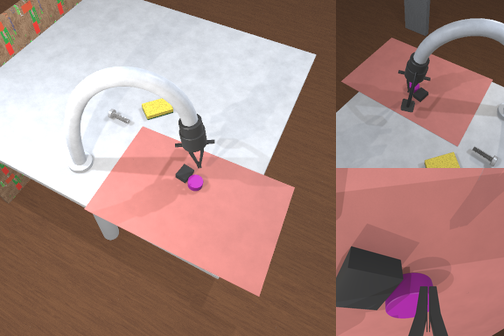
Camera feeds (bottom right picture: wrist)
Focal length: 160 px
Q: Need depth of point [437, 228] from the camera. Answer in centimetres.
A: around 13.3 centimetres
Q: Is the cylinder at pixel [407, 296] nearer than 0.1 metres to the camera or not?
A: no
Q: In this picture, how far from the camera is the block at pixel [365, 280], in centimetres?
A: around 12.8 centimetres
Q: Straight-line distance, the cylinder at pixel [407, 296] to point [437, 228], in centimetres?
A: around 6.8 centimetres
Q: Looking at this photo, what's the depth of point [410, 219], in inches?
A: around 4.8 inches
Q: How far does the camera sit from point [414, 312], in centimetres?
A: around 17.9 centimetres
